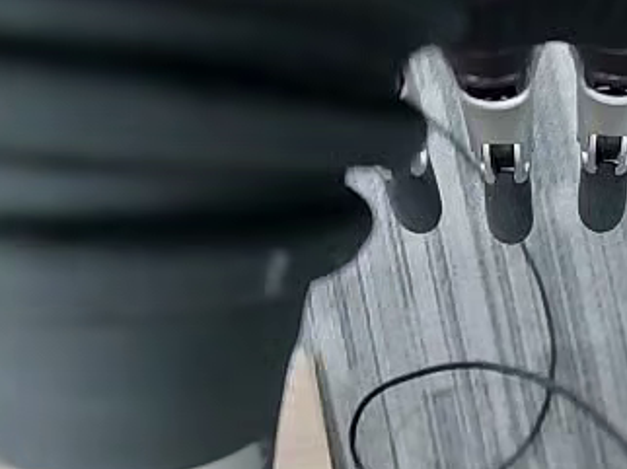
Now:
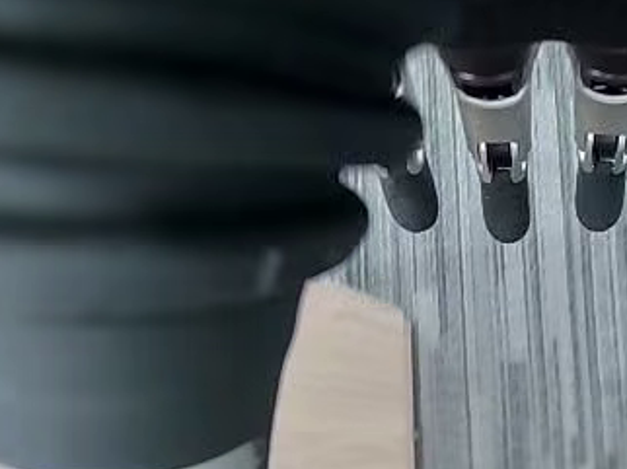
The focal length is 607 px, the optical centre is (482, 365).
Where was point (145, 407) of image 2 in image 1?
on the gripper
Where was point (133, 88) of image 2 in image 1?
on the gripper
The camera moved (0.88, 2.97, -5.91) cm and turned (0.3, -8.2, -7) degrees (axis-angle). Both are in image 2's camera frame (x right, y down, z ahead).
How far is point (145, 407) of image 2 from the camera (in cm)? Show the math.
In image 1: it moves with the camera, so can't triangulate
Depth: about 6.3 cm
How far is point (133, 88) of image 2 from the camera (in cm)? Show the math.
In image 1: it moves with the camera, so can't triangulate
Depth: about 4.9 cm
